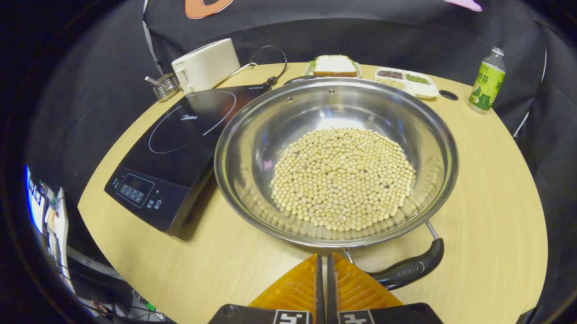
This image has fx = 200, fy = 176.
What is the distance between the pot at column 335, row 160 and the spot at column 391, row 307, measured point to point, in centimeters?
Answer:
approx 21.0 centimeters
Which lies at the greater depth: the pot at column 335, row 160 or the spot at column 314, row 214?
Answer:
The pot at column 335, row 160 is farther.
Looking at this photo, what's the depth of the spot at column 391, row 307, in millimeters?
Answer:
About 55 millimeters from the camera.
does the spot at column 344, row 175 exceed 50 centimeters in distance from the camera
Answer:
no
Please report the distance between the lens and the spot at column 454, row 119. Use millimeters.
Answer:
Looks like 299 millimeters.
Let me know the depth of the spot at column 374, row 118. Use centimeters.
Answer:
27.0 centimeters from the camera.
